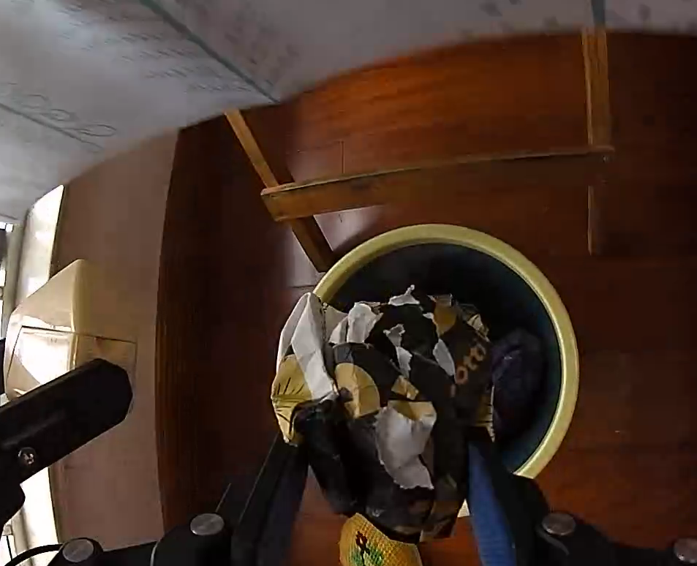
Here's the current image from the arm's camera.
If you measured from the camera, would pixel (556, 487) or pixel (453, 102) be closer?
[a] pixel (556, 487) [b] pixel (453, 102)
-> a
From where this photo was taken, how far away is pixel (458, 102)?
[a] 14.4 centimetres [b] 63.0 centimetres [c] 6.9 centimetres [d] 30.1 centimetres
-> b
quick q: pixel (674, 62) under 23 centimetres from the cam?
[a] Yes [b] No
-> b
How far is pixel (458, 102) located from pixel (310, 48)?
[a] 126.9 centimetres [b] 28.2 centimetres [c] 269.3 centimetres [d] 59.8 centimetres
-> d
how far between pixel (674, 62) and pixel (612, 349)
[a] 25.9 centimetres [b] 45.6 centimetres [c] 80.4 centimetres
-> b
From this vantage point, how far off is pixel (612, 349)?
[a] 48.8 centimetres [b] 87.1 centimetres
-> a
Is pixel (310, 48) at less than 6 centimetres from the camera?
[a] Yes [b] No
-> b
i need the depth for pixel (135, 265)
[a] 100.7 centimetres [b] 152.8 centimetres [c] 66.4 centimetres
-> c
